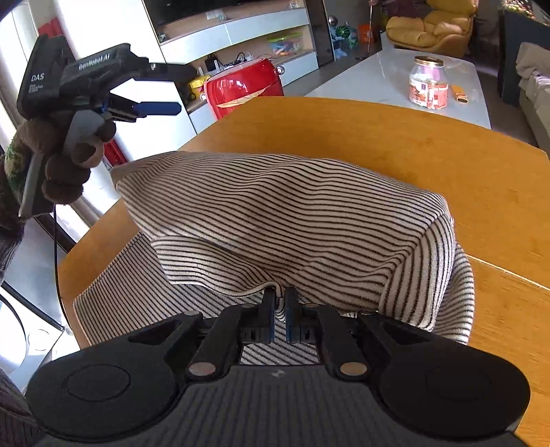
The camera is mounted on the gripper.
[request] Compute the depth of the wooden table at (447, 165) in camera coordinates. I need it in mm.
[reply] approximately 242 mm
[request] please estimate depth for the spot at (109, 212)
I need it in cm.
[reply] approximately 34.7 cm
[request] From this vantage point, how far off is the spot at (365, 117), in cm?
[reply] approximately 34.8 cm
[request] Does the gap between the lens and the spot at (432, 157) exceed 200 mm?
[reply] yes
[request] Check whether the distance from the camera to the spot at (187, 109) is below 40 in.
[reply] no
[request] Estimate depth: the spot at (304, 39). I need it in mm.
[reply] approximately 2143 mm
